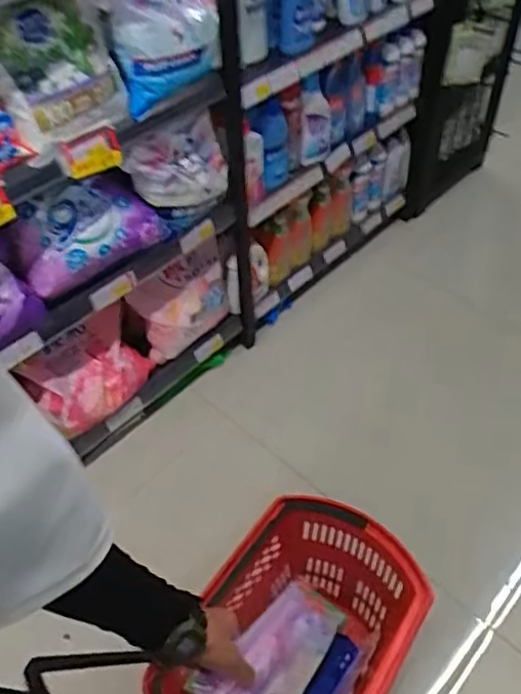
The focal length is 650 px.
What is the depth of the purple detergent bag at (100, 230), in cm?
130.4
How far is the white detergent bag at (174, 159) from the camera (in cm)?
136.0
